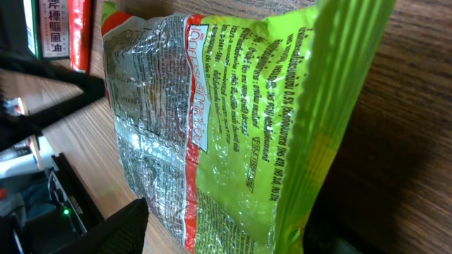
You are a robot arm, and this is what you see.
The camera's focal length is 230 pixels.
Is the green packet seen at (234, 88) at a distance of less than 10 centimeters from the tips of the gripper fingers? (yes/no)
yes
